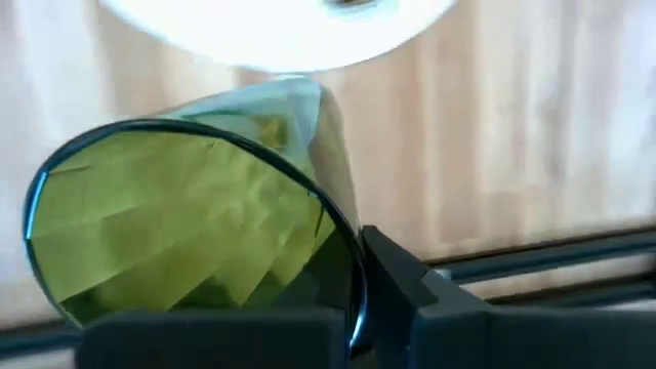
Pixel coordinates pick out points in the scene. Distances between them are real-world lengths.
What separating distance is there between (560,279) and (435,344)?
1.252 ft

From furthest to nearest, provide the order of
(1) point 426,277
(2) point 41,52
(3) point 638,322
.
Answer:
(2) point 41,52, (1) point 426,277, (3) point 638,322

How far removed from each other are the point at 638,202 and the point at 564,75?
16.6 centimetres

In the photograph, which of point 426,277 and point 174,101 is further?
point 174,101

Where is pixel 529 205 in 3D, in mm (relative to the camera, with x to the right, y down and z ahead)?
(202, 19, 328)

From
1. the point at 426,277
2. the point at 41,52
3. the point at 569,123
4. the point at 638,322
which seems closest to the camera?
the point at 638,322

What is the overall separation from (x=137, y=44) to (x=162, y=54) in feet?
0.060

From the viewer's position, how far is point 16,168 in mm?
252

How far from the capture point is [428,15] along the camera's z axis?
275 millimetres

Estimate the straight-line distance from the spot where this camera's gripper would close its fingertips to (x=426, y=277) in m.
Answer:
0.042

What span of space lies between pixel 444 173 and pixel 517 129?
80mm

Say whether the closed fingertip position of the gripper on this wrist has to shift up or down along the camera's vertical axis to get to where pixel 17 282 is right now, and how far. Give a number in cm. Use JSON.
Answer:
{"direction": "down", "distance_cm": 6.0}

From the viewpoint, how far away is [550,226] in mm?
337

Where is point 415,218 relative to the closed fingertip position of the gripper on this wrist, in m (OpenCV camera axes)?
(0.073, 0.012, 0.201)

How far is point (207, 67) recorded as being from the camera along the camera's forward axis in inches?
10.22

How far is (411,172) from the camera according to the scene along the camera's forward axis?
0.987ft

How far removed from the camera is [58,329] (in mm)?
273

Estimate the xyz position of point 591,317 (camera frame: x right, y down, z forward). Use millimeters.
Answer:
(28, 14, 35)

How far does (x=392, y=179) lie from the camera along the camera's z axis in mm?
299

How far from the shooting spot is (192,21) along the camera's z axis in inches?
9.82

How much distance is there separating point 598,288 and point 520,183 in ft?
0.518

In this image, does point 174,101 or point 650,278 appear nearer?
point 174,101

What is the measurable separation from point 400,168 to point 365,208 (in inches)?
1.87

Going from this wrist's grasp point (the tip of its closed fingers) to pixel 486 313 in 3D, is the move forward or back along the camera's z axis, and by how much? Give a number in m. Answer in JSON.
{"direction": "back", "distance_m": 0.069}

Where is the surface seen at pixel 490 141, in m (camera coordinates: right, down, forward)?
(0.152, -0.041, 0.307)

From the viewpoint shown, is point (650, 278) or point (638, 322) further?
point (650, 278)

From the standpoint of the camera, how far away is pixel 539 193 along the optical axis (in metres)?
0.328
